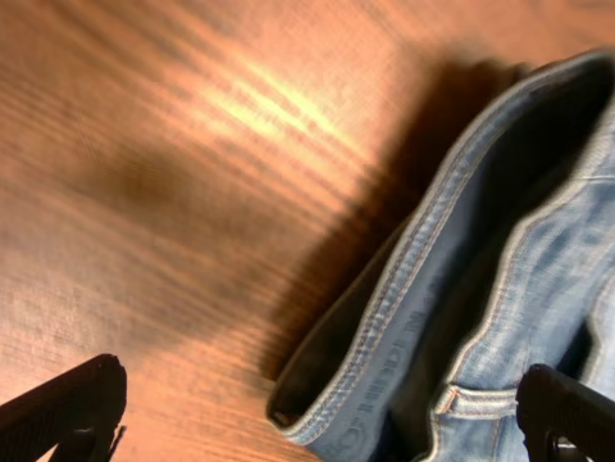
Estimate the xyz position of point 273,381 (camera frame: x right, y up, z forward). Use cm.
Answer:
(-1.4, -6.4, 17.7)

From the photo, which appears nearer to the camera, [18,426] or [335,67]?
[18,426]

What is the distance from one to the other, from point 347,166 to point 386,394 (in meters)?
0.09

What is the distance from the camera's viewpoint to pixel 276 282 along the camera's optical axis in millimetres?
162

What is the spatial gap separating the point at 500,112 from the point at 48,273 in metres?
0.15

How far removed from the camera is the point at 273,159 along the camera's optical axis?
146 millimetres

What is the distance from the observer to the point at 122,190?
13.5 cm

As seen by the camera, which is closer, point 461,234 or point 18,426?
point 18,426

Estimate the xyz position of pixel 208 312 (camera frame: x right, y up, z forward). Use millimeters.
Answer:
(-37, -31, 158)

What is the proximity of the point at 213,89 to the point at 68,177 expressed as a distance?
0.05 metres

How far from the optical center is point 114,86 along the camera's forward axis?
0.12 meters

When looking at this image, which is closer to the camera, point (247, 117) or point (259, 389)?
point (247, 117)

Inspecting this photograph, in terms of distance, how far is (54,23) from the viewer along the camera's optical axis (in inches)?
4.56

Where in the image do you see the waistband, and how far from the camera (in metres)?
[451,268], 0.148 metres

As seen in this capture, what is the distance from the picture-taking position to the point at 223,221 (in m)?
0.15

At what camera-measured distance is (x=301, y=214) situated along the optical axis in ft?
0.51

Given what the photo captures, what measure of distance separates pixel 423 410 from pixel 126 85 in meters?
0.15

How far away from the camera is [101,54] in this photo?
0.12 meters
